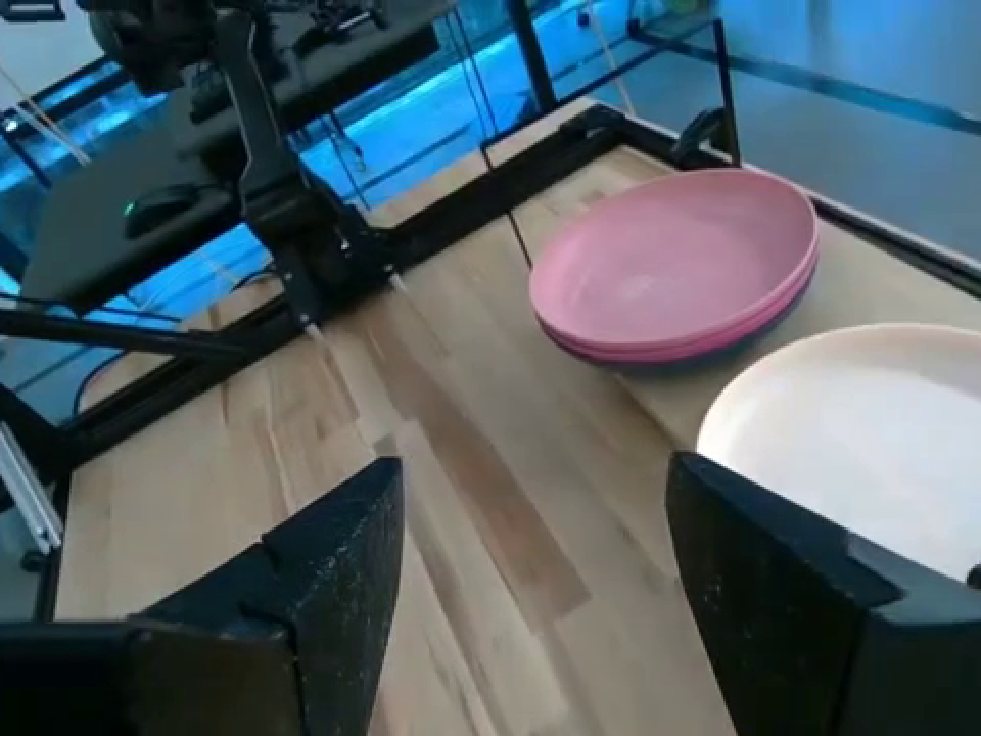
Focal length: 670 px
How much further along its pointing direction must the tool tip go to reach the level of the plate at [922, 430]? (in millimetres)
221 millimetres along the approach axis.
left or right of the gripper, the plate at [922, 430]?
Going by the photo, right.
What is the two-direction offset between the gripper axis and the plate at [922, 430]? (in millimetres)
It's 226 millimetres to the right and 97 millimetres down in the gripper's frame.
